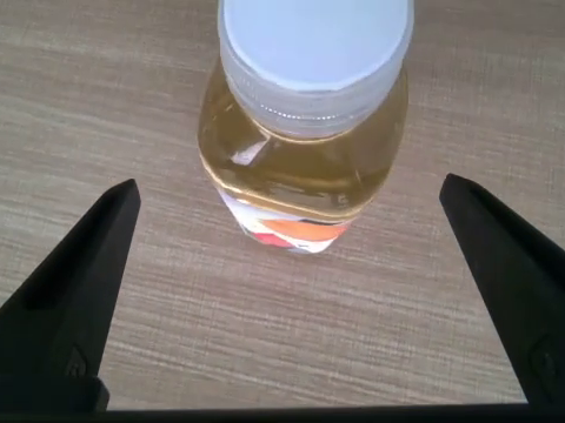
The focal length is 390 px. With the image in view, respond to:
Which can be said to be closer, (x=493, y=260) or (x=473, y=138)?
(x=493, y=260)

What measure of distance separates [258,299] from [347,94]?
0.607 feet

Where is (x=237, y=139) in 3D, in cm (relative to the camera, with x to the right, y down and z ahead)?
(-1.2, -1.9, 9.7)

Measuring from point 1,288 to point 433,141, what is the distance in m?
0.296

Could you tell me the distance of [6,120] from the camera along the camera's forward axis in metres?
0.261

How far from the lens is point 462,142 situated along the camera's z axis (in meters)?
0.259

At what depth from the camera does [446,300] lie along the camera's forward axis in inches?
9.35

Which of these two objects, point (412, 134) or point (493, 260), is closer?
point (493, 260)

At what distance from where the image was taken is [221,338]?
9.04 inches

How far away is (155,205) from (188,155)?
4.0 cm

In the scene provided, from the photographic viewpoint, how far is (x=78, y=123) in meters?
0.260

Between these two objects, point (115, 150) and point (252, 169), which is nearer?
point (252, 169)

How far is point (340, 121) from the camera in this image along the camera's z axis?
7.9cm

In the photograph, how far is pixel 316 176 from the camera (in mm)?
96

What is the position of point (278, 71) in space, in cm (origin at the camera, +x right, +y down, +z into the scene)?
(-0.1, -2.4, 6.4)

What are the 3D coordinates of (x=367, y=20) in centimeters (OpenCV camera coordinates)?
(1.4, -3.2, 6.5)

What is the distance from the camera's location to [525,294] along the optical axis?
85 millimetres

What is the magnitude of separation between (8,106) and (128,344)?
0.193 meters

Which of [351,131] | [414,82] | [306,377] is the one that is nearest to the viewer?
[351,131]

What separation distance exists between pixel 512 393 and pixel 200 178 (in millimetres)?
224

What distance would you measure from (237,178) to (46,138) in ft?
0.722

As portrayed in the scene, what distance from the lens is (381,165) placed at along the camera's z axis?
0.103m

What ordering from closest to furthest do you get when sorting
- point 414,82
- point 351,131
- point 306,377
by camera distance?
point 351,131 < point 306,377 < point 414,82
